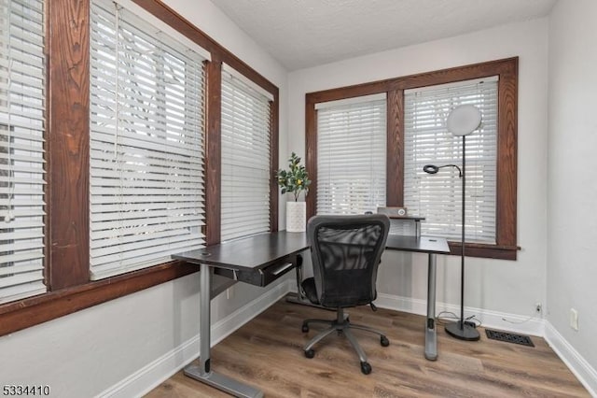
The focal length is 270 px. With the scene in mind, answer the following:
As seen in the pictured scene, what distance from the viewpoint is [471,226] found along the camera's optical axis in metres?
2.57

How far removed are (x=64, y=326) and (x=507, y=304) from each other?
3.18 m

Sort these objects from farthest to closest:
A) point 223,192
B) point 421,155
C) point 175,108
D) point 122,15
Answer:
1. point 421,155
2. point 223,192
3. point 175,108
4. point 122,15

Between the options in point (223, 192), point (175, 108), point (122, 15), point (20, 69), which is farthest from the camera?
point (223, 192)

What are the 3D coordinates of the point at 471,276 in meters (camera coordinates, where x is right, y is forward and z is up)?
(1.62, 2.54, -0.72)

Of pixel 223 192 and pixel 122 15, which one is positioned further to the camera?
pixel 223 192

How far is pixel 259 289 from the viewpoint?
277 cm

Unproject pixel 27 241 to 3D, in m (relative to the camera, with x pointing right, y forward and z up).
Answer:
(-1.17, 1.18, -0.18)

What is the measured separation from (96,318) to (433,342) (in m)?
2.23

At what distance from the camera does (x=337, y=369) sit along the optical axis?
1834 millimetres

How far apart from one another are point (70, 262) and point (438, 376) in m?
2.22

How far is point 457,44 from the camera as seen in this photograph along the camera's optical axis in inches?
101

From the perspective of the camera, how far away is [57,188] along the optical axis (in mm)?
1253

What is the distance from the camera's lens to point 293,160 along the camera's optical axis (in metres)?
3.04

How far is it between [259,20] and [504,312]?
3.34m

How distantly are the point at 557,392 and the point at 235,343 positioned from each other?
2107 mm

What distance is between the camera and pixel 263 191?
2.91 metres

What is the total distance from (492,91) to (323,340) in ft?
8.70

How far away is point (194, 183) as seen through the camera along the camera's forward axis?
2.04 metres

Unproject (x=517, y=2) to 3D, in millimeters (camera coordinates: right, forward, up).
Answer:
(1691, 2107, 1518)

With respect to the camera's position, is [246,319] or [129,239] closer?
[129,239]

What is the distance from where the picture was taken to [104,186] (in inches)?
57.4

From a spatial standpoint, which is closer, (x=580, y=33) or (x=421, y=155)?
(x=580, y=33)
